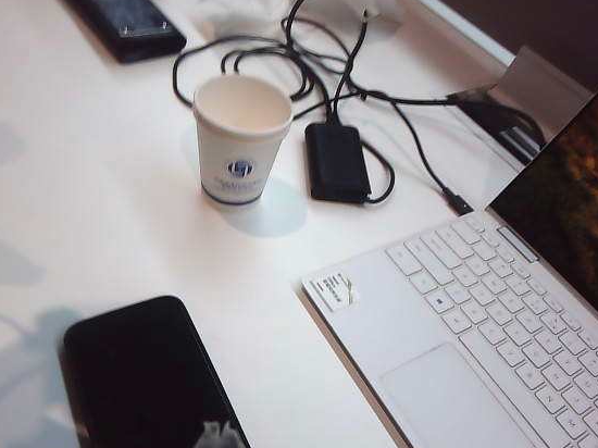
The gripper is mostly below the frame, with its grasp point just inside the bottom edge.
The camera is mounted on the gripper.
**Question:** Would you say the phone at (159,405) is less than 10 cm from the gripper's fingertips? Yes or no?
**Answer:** no

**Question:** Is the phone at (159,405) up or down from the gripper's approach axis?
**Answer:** down

